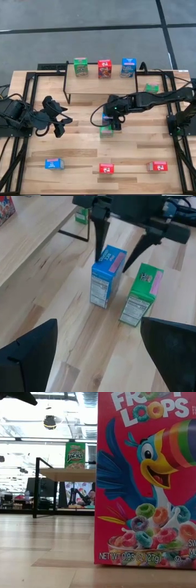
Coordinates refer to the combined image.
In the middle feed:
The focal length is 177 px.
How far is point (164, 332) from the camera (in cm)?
8.0
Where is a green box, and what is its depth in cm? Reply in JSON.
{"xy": [141, 294], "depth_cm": 29.0}
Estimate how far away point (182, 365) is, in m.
0.070
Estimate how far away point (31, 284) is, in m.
0.445
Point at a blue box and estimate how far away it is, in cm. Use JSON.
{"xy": [105, 278], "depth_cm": 31.1}
